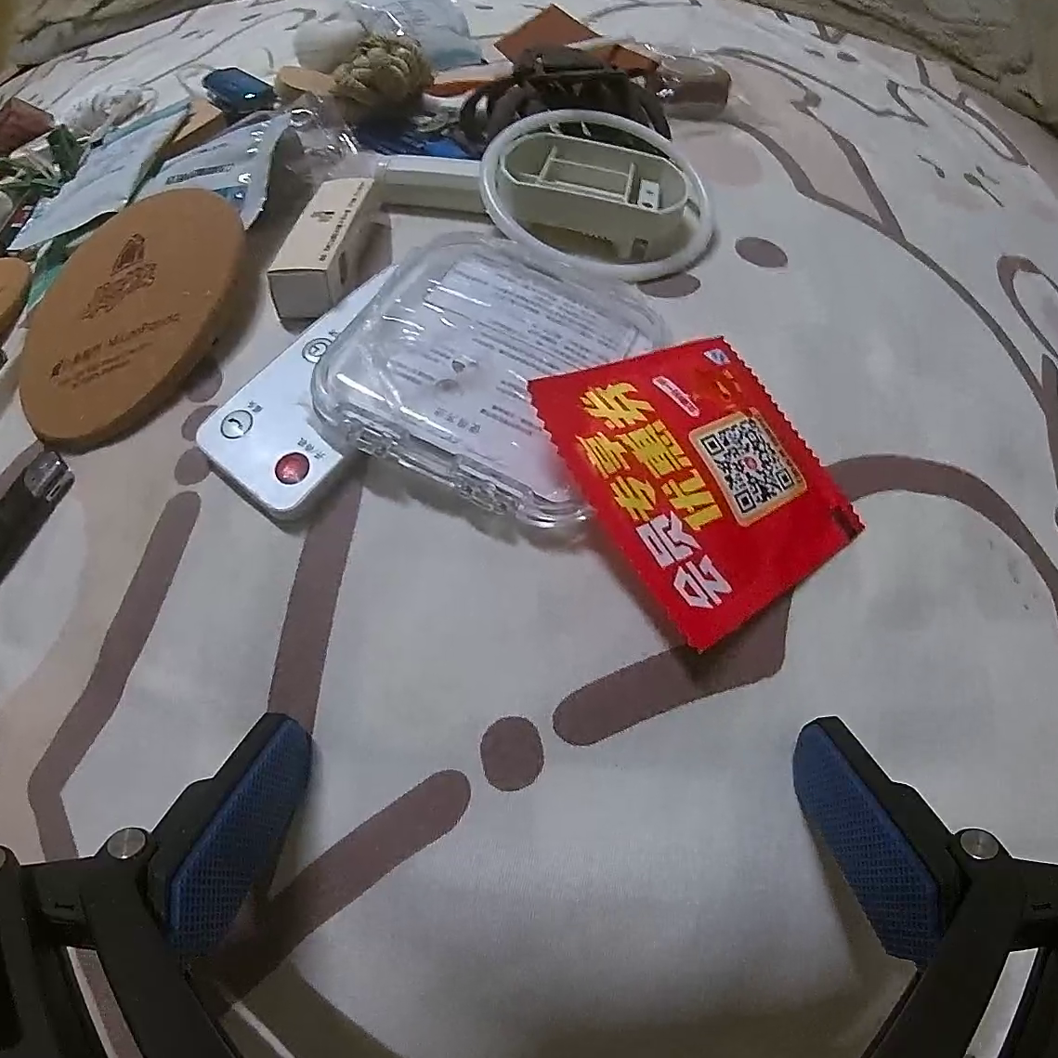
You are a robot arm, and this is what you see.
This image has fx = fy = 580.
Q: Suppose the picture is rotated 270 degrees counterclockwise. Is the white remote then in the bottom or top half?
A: Top
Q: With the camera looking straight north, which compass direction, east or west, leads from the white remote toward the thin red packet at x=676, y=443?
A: East
